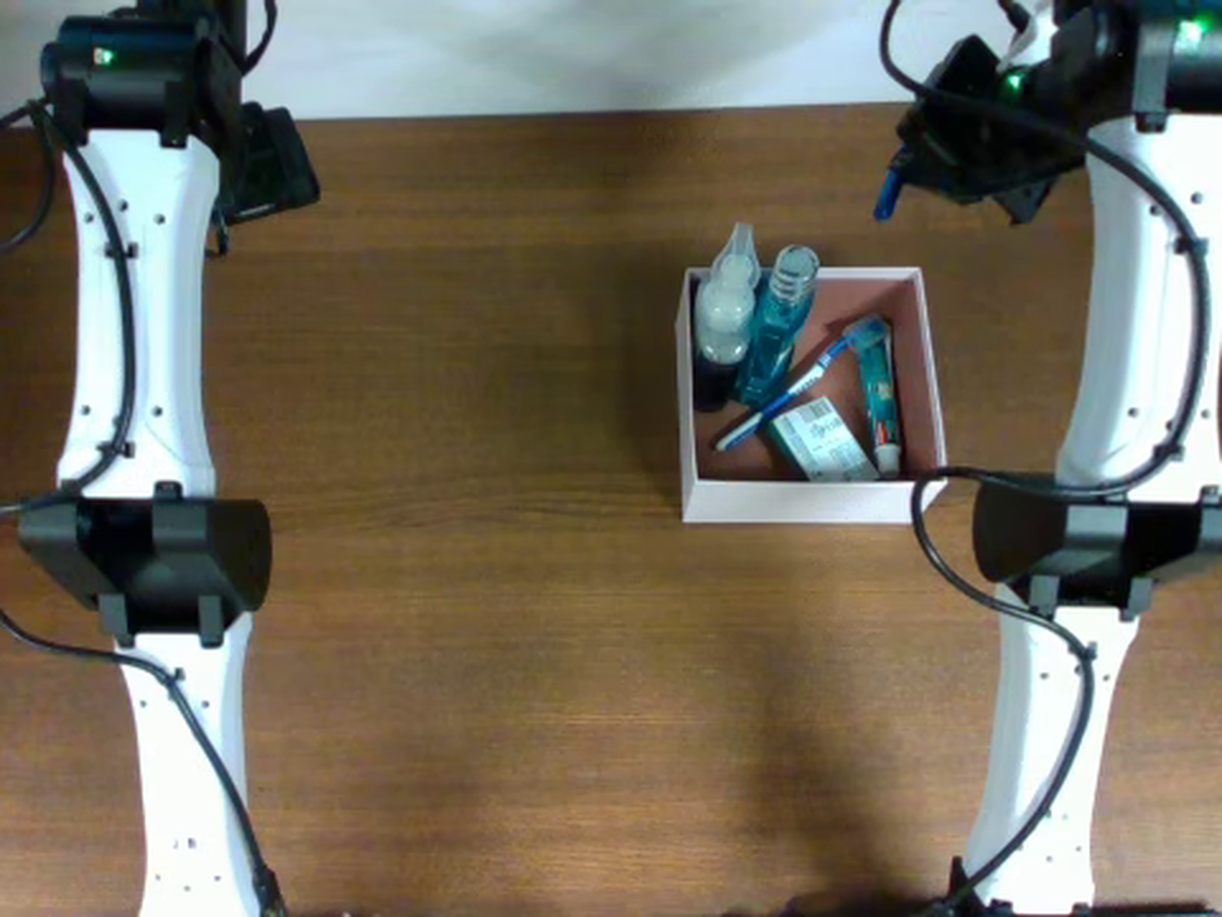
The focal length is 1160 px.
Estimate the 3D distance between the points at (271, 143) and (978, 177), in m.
0.443
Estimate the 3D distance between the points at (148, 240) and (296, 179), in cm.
23.1
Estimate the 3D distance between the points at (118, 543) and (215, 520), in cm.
8.4
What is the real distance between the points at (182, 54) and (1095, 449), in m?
0.482
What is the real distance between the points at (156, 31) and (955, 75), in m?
0.447
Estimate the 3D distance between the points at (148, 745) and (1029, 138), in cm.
59.4
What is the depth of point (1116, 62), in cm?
53.6
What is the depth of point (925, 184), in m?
0.748
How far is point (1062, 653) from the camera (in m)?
0.634
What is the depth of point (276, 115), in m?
0.782
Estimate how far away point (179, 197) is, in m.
0.564
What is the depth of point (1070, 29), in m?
0.561
